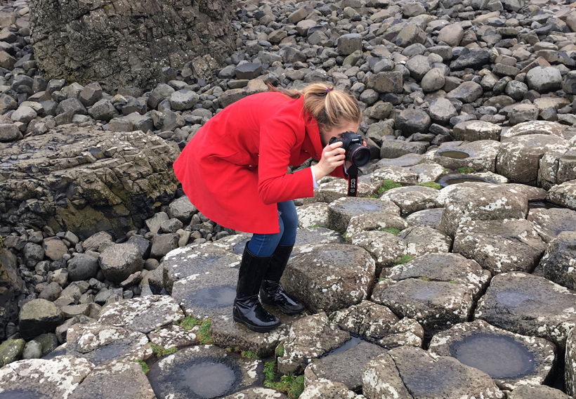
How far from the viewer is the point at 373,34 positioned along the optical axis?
11398mm

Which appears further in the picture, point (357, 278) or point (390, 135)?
point (390, 135)

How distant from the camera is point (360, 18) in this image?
12594mm

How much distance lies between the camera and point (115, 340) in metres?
3.22

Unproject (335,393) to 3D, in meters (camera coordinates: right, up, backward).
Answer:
(0.24, -0.99, -2.43)

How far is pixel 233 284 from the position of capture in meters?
3.78

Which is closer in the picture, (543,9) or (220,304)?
(220,304)

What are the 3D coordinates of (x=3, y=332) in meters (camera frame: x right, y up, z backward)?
(-2.76, -1.29, -4.62)

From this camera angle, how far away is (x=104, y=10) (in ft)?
30.1

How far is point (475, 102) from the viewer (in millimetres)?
8734

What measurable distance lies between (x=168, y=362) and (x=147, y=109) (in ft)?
23.0

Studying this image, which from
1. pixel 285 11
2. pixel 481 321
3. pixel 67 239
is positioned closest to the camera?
pixel 481 321

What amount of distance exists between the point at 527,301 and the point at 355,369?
1180 mm

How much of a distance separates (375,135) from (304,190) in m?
5.91

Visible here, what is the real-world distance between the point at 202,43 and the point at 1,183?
235 inches

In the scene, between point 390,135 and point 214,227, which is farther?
point 390,135

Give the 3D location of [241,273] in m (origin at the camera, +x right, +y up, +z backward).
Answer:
(-0.30, -0.47, -3.01)

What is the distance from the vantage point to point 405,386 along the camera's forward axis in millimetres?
2240

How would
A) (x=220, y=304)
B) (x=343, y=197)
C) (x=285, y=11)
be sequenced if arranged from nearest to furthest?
1. (x=220, y=304)
2. (x=343, y=197)
3. (x=285, y=11)

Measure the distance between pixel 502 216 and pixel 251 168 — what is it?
2116 mm

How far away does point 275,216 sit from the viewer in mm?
2777

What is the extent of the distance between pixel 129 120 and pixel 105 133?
1.13m

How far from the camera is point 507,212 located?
147 inches
